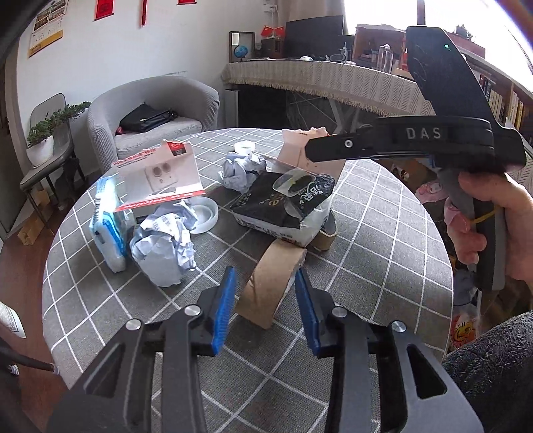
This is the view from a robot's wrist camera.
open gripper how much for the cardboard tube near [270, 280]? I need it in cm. 2 cm
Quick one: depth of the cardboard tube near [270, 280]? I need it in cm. 11 cm
